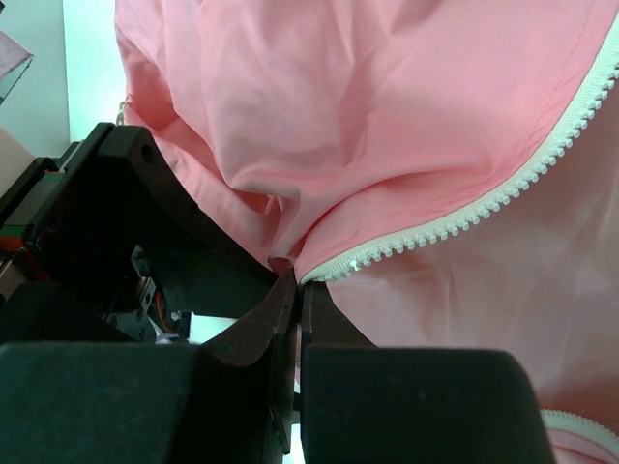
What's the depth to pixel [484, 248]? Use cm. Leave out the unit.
18.7

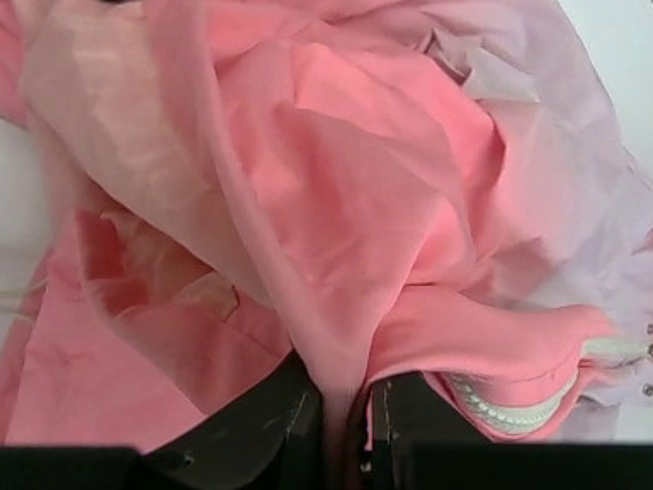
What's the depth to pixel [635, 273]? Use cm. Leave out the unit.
58.4

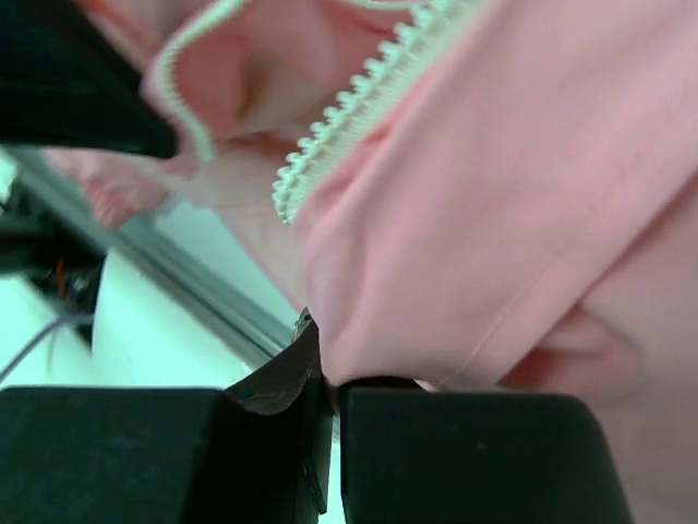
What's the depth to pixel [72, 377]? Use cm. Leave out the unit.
47.2

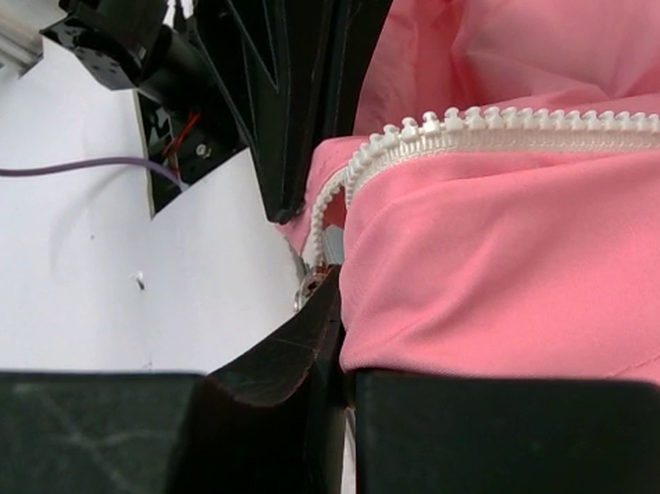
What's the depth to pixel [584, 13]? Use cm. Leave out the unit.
21.6

